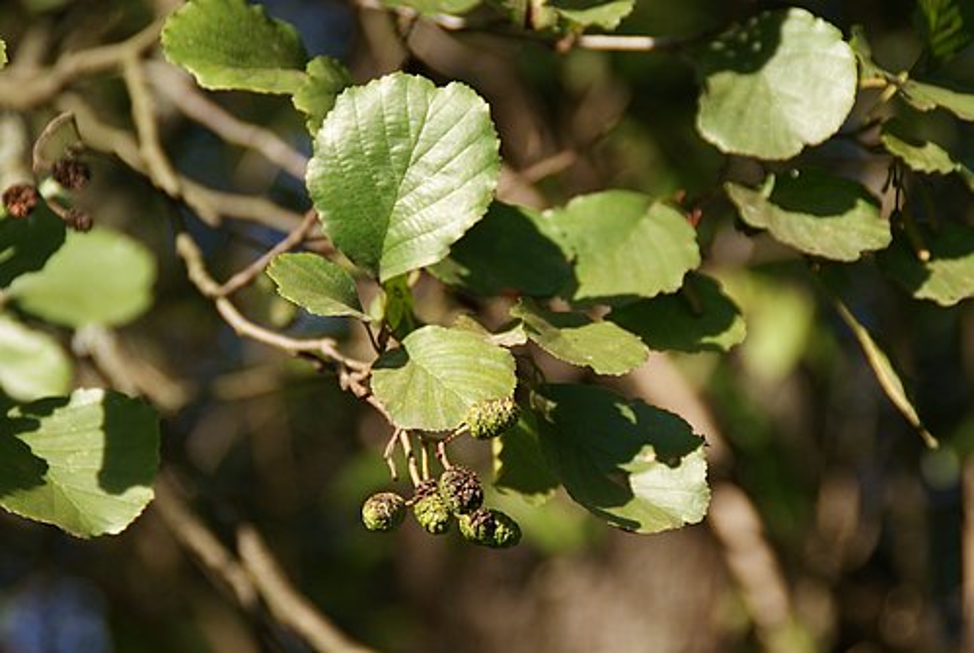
So how far is the green alder cone near (489,529) from the large green leaf near (404,170)?
=> Roughly 0.125 meters
Give me the longest visible dimension of the green alder cone near (489,529).
=> Roughly 0.019 meters
How wide must the gripper open to fit around the green alder cone near (489,529)?
=> Roughly 0.011 meters
how wide the large green leaf near (404,170) is?
=> Roughly 0.060 meters
